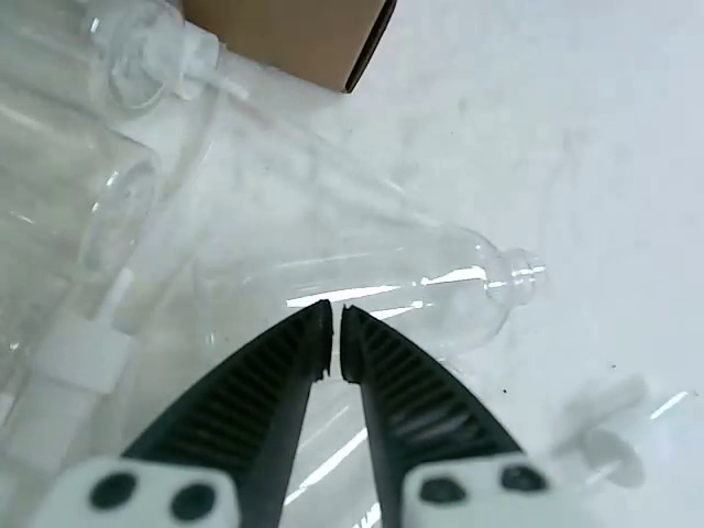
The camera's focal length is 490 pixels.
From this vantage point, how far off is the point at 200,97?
Maybe 18.9 centimeters.
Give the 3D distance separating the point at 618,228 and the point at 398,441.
The distance is about 19.0 centimeters.
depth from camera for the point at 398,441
Estimated at 8.9 centimeters.
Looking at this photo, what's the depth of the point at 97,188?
It's roughly 16.6 centimeters from the lens.
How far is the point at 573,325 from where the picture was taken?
The camera is 20.9 centimeters from the point at 573,325.
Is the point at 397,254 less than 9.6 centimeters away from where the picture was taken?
No.
